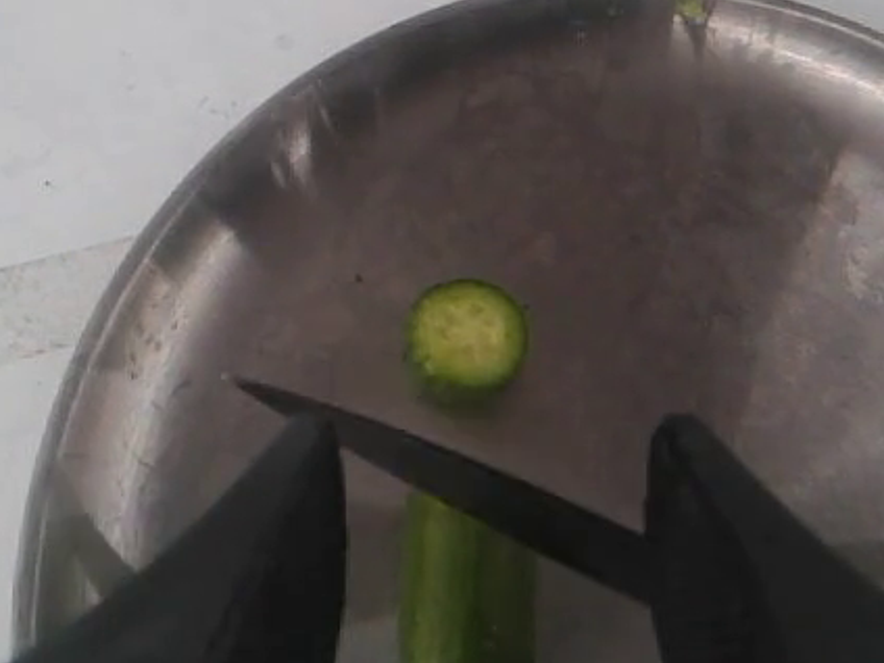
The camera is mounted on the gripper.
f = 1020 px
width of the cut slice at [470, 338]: 2.5 centimetres.
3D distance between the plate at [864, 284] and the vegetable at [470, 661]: 13.0 centimetres.
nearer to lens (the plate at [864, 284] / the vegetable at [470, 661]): The vegetable.
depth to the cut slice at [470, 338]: 20.4 centimetres.
